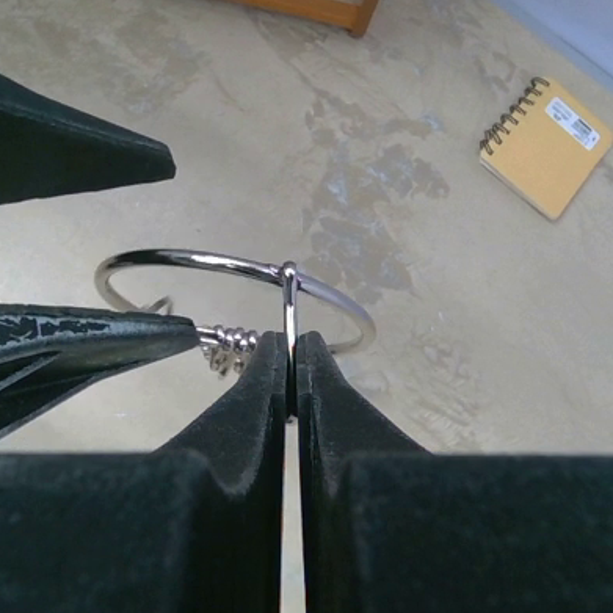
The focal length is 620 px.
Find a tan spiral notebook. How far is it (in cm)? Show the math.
Pixel: (546, 145)
Edge pixels: (506, 112), (586, 178)
Size in pixels = √((586 − 506)² + (178 − 112)²) = 104 px
Real size ≈ 8.4 cm
Depth = focal length × real size ÷ size in pixels = 620 × 8.4 ÷ 104 = 50.1 cm
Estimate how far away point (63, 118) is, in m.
0.154
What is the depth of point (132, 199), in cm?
43.7
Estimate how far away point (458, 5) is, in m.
0.534
